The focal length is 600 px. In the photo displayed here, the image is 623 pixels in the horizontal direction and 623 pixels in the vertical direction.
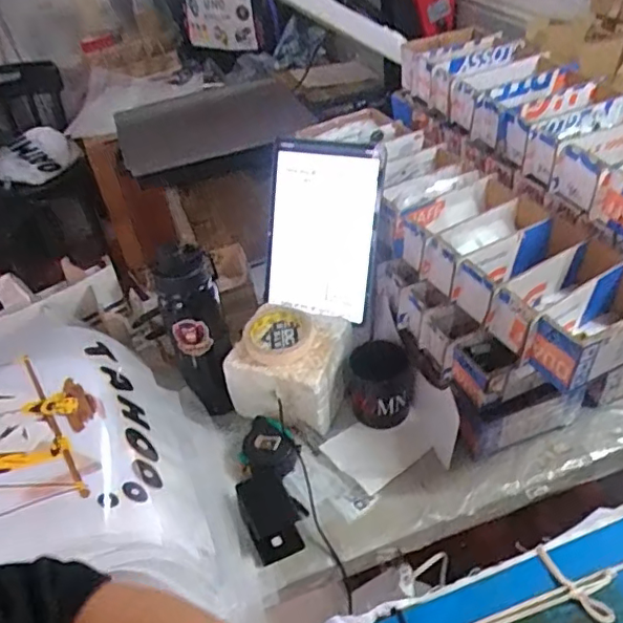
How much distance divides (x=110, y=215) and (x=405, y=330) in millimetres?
1830

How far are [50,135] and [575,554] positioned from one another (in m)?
2.36

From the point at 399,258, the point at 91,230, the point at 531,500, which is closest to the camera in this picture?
the point at 531,500

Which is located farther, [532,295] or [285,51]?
[285,51]

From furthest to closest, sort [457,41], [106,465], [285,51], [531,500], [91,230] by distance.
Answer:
[91,230] → [285,51] → [457,41] → [531,500] → [106,465]

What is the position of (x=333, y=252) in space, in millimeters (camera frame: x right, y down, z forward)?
(37, -103, 1037)

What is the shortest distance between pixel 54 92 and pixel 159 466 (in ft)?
7.08

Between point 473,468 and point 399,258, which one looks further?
point 399,258

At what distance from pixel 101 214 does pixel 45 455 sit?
203.5 centimetres

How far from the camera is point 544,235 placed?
776 mm

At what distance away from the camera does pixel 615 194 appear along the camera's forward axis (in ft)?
2.33

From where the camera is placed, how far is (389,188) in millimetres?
833

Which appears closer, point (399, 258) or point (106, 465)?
point (106, 465)

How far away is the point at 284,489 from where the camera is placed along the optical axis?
2.486 ft

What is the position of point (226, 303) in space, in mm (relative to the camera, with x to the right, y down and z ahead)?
(-150, -14, 1052)

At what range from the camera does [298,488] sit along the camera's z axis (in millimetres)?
760

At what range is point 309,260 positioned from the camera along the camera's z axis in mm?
1049

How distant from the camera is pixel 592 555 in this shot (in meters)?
0.48

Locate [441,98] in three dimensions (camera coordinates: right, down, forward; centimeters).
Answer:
(21.9, -36.1, 101.3)

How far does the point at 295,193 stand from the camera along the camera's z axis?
86.7cm

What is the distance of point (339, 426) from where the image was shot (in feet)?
2.72

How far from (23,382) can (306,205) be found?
1.518 ft

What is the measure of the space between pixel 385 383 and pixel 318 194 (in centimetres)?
30.2
